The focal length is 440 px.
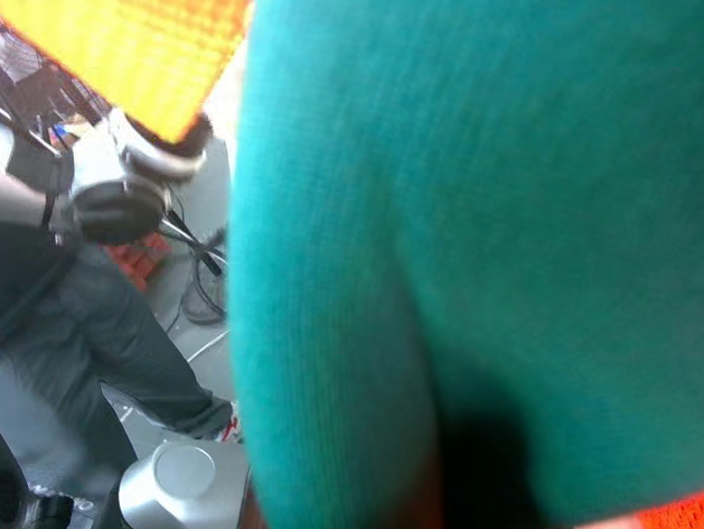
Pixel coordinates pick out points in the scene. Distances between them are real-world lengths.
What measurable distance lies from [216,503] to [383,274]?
421mm

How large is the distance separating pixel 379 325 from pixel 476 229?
20mm

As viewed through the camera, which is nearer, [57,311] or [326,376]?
[326,376]

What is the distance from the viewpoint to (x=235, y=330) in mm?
68

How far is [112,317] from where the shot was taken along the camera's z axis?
894 millimetres

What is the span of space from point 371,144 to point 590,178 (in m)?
0.031

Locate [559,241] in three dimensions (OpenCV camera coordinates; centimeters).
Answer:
(2.9, -0.3, 6.3)

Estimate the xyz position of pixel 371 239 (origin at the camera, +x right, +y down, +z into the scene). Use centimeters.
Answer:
(0.3, -0.4, 6.2)

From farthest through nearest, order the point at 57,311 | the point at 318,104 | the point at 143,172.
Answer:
1. the point at 57,311
2. the point at 143,172
3. the point at 318,104

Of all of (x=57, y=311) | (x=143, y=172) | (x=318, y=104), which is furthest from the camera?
(x=57, y=311)

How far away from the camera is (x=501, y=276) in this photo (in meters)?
0.065

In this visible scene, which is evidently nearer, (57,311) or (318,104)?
(318,104)

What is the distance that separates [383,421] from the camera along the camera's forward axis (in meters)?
0.066

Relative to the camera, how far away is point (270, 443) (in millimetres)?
65

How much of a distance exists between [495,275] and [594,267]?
14mm

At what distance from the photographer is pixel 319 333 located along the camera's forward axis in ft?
0.206

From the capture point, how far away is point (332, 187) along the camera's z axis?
6.0cm

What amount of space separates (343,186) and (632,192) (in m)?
0.040

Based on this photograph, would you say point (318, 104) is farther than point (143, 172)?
No

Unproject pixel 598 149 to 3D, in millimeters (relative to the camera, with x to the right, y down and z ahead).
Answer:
(33, -16, 60)

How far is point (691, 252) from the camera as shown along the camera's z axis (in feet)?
0.207

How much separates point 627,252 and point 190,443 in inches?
17.90

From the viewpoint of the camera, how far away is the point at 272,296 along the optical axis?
6.3 cm
